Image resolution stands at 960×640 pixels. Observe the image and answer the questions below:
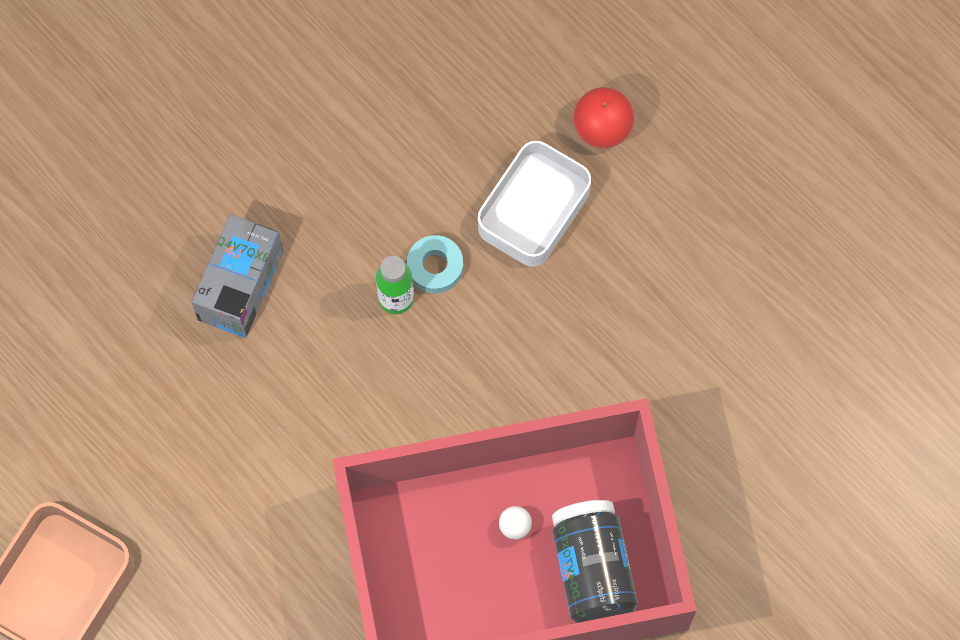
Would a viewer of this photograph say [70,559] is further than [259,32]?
No

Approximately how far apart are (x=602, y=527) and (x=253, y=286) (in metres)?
0.519

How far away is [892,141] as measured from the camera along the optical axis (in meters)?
3.162

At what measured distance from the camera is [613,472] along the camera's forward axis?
3.028 m

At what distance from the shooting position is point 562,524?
2.938 metres

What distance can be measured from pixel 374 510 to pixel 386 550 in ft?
0.170

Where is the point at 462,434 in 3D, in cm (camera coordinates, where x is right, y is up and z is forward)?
(-2.1, -13.5, 292.2)

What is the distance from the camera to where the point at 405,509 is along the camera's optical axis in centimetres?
301.5

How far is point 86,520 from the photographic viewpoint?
2.964 metres

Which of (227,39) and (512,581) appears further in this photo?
(227,39)

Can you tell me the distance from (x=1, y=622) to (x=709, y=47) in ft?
3.775

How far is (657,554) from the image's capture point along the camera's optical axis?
299.7 centimetres

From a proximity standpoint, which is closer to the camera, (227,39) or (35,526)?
(35,526)

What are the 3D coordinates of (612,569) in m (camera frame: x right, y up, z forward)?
(0.156, -0.293, 2.912)

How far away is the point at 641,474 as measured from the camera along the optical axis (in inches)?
119.17

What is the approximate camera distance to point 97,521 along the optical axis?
3015mm

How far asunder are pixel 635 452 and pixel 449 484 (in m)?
0.231
